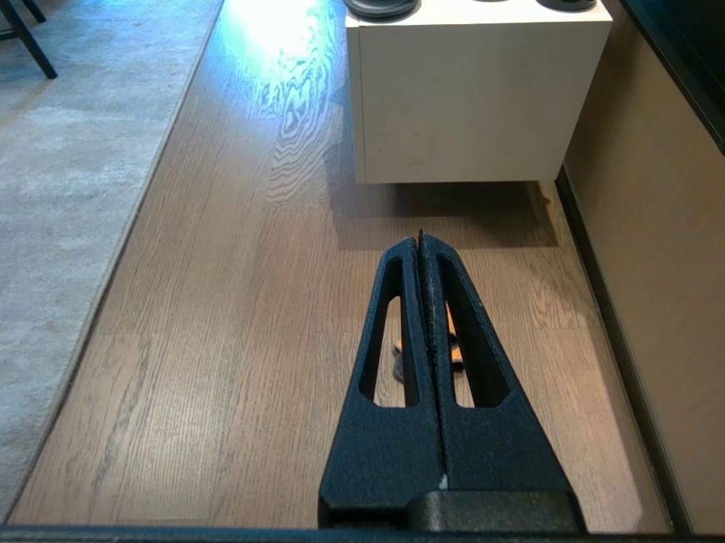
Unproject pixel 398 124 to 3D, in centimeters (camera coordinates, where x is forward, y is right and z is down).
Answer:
(81.5, 5.8, -24.9)

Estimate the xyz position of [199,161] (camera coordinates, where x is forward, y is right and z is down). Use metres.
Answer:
(1.145, -0.385, -0.261)

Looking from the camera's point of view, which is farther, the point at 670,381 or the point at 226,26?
the point at 226,26

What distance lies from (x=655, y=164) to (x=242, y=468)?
0.748 metres

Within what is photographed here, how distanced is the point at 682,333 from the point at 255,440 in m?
0.625

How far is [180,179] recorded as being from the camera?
110.6 centimetres

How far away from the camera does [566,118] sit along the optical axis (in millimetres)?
807

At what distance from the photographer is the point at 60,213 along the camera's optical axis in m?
1.045

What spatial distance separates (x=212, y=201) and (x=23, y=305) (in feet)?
1.314

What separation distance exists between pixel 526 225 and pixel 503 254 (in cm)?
10.1

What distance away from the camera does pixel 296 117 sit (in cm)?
124.2

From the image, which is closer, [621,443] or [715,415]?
[715,415]

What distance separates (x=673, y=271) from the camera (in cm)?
64.4

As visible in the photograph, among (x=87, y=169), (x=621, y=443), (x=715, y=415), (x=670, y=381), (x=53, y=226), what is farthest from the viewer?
(x=87, y=169)

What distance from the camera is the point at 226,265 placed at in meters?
0.951

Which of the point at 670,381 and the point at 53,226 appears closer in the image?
the point at 670,381

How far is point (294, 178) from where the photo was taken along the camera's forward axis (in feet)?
3.612

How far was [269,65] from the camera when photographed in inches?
55.09

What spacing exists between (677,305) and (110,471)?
842 mm

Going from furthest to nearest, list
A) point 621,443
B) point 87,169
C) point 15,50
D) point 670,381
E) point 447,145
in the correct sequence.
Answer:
point 15,50, point 87,169, point 447,145, point 621,443, point 670,381

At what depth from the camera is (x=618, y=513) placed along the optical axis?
2.163 feet

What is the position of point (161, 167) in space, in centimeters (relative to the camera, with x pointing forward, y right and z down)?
(113.3, -47.0, -24.4)

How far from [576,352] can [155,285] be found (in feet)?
2.544
